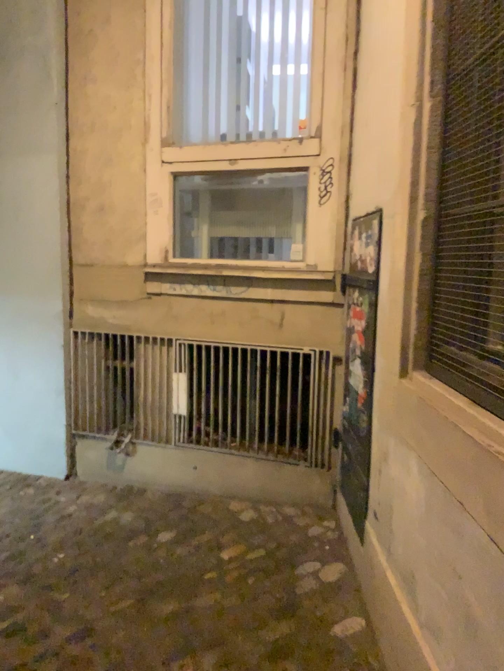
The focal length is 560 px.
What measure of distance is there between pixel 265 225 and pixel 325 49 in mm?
852

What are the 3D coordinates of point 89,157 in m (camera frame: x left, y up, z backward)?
(0.88, 0.93, -3.05)

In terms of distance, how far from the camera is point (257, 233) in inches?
114

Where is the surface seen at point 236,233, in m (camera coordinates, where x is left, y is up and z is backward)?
(0.08, 0.49, -2.92)

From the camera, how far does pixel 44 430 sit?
134 inches

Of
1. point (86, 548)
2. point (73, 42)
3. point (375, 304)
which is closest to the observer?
point (375, 304)

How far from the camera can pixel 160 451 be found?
3100mm

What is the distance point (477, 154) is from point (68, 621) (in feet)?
6.61

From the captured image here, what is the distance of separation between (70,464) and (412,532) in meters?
2.38

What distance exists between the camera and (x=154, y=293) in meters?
3.00

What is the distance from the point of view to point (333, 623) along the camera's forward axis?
192 centimetres

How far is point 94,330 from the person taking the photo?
3.15m

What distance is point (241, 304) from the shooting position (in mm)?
2820

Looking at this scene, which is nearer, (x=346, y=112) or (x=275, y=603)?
(x=275, y=603)

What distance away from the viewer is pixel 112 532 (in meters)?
2.65

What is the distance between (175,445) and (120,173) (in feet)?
4.95

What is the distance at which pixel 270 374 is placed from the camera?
2.89 meters

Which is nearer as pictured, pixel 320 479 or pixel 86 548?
pixel 86 548

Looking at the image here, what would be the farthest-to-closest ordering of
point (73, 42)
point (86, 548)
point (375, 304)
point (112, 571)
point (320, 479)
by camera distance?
point (73, 42) > point (320, 479) > point (86, 548) > point (112, 571) > point (375, 304)

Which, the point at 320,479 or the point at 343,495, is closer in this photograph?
the point at 343,495

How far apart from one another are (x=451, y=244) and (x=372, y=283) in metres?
0.53

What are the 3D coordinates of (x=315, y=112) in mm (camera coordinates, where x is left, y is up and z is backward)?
(-294, 991, -2576)

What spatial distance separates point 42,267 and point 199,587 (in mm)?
2015
